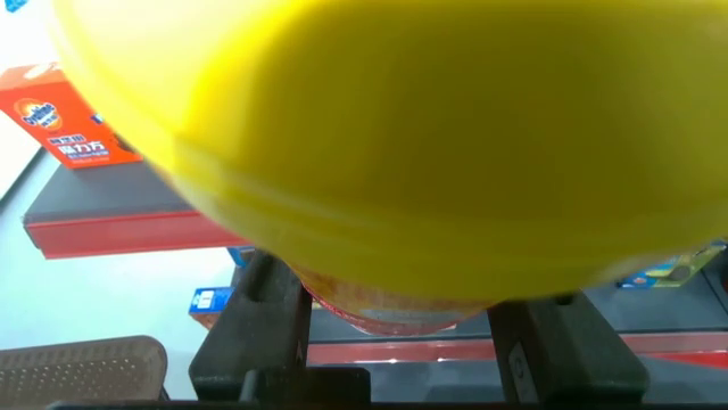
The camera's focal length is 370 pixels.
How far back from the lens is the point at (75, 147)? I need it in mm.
373 millimeters

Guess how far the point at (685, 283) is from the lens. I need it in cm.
59.1 centimeters

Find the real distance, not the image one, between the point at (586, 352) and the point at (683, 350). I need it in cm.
71.3 centimeters

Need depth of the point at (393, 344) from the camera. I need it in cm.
63.6 centimeters

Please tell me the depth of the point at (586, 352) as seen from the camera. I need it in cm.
6.7 centimeters

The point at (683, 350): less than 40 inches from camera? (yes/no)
yes

